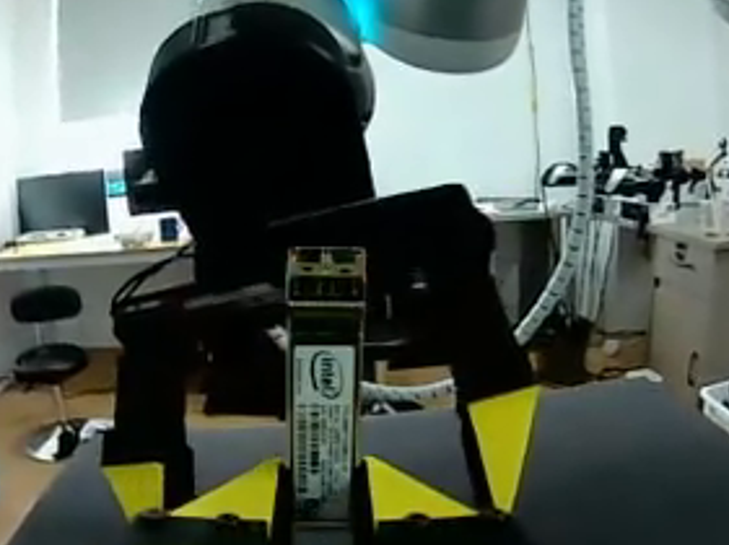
Point (136, 240) has a depth from the camera of 2.42 m.
With the optical module at (322, 372) set to zero depth, point (79, 377) sits at 2.46 m.
Taking depth into account, the optical module at (322, 372) and point (525, 157) are 3.00 m apart.
In camera coordinates, point (107, 203) has a depth of 2.77 m.
Point (727, 193) and point (406, 499) sit about 3.14 m from each other.
Looking through the camera, point (11, 55) is about 2.57 m away.
The scene depth at point (727, 193) is 2.49 m.
